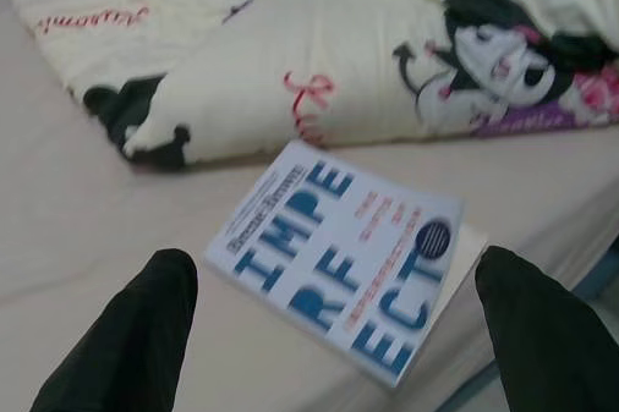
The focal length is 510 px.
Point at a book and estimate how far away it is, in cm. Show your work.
Pixel: (360, 257)
Opposite edges: (257, 181), (445, 306)
Size in pixels = √((445 − 257)² + (306 − 181)²) = 226 px
Real size ≈ 19.8 cm
Distance from the camera = focal length × real size / size in pixels = 510 × 19.8 / 226 = 44.7 cm
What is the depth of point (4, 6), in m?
0.83
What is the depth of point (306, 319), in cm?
39.7
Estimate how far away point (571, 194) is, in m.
0.45
